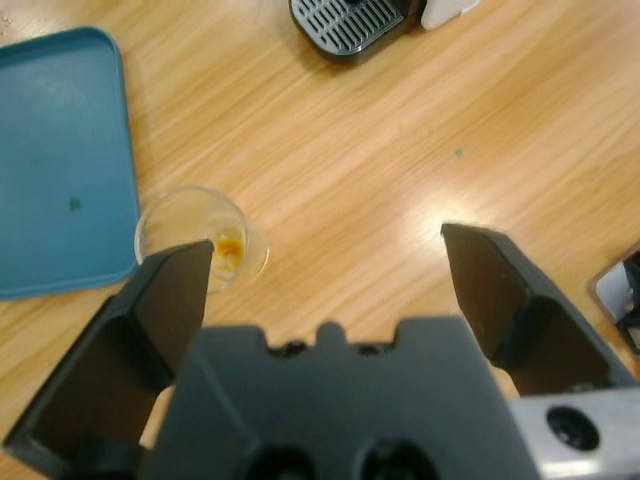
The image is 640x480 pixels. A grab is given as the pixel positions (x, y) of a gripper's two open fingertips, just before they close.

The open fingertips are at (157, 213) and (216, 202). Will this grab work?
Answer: No

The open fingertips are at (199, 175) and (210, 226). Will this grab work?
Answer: Yes

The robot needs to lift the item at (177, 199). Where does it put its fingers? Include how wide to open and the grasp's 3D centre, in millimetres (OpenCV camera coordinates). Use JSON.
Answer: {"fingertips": [[195, 169], [196, 237]], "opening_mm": 50, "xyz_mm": [-96, -41, 218]}

